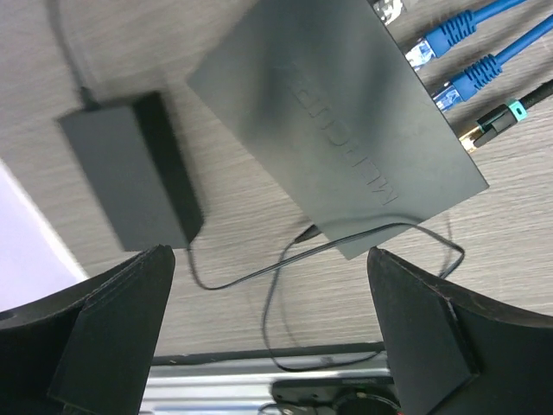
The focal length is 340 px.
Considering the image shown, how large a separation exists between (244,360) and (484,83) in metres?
0.330

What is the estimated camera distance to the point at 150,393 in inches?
16.91

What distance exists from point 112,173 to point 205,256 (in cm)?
10.8

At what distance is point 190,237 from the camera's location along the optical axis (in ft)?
0.813

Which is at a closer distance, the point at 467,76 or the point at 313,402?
the point at 467,76

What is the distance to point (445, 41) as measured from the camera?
166mm

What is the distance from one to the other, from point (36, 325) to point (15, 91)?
0.255m

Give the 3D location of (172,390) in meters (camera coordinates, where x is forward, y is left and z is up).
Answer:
(0.417, 0.130, -0.224)

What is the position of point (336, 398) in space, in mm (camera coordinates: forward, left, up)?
(352, -62, -197)

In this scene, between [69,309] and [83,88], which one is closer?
[69,309]

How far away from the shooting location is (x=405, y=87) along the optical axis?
0.176 m

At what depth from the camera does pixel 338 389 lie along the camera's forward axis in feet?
1.148

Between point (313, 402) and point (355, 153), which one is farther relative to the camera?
point (313, 402)

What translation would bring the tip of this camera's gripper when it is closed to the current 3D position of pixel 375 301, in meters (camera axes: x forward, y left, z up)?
(-0.011, -0.043, -0.019)

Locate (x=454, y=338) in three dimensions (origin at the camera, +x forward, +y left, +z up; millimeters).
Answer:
(78, -41, -30)

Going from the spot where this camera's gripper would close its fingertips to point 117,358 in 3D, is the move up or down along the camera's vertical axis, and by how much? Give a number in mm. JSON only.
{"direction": "down", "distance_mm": 24}

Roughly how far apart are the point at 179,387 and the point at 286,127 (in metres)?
0.362

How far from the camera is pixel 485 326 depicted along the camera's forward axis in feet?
0.221

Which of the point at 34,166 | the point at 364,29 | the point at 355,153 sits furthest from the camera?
the point at 34,166

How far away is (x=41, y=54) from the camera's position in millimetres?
225

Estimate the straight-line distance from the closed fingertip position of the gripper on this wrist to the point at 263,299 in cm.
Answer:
17.3

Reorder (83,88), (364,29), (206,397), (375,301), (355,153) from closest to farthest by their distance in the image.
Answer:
(375,301)
(364,29)
(355,153)
(83,88)
(206,397)

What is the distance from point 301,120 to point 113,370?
0.494 feet

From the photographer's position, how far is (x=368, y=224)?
220 millimetres

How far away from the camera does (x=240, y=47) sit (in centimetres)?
18.0

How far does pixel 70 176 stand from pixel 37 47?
0.097m

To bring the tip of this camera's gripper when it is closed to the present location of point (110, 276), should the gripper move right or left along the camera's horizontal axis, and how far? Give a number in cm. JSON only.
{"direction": "left", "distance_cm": 4.7}
